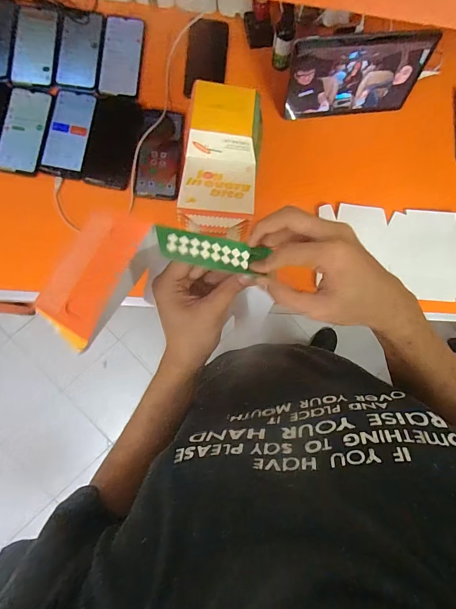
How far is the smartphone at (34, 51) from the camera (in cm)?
63.8
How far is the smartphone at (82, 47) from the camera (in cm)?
64.6
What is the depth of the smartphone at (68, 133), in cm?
62.8
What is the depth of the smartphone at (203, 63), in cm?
68.3
